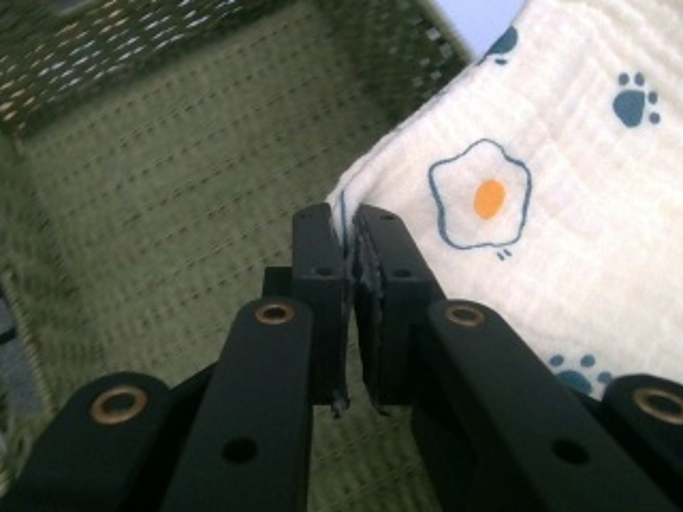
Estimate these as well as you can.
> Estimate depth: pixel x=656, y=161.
16.5 centimeters
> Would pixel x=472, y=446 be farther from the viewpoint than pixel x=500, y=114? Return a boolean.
false
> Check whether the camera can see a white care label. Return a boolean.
false
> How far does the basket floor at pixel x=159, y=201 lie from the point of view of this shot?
31.8 centimeters
